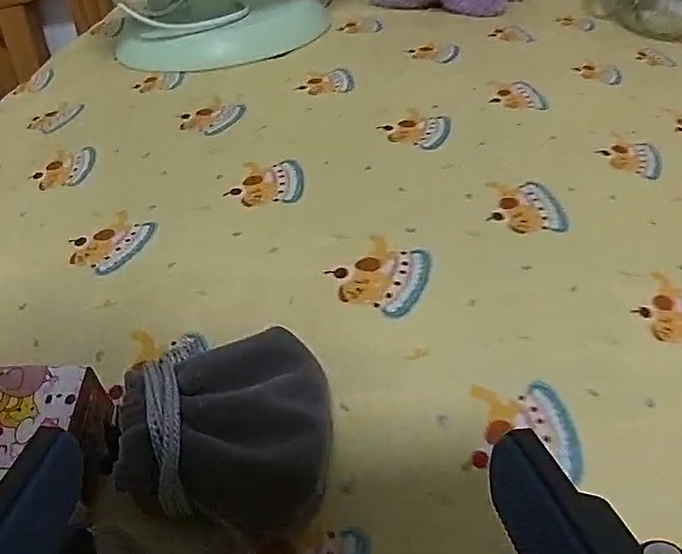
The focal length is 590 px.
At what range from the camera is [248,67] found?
0.379m

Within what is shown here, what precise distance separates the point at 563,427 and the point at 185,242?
0.165 metres

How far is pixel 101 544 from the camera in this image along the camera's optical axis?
142 millimetres

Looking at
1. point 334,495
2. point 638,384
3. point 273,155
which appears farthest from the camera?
point 273,155

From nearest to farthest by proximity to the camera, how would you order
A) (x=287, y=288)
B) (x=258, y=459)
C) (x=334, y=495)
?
1. (x=258, y=459)
2. (x=334, y=495)
3. (x=287, y=288)

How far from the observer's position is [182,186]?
0.272 m

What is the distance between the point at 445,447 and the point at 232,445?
6.7 centimetres

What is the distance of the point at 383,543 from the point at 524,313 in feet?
0.324

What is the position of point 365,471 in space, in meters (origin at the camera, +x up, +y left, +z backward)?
(-0.056, -0.008, -0.161)

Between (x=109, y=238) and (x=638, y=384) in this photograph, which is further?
(x=109, y=238)

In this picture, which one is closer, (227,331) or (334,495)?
(334,495)

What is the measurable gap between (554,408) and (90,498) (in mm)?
144

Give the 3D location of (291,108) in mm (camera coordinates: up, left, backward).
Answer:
(98, 28, -329)

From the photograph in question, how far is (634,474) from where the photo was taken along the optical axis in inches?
6.04

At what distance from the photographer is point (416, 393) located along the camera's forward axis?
181mm

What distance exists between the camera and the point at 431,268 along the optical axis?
22.3 centimetres

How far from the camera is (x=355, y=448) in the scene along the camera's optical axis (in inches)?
6.56

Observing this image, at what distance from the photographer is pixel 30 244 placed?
24.4 cm

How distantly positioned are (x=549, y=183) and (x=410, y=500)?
17.2 cm

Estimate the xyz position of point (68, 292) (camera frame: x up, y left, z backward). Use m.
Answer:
(-0.006, 0.110, -0.220)

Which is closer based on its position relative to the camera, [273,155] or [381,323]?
[381,323]

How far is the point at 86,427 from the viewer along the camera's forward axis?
5.90 inches

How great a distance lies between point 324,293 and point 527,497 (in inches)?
5.14
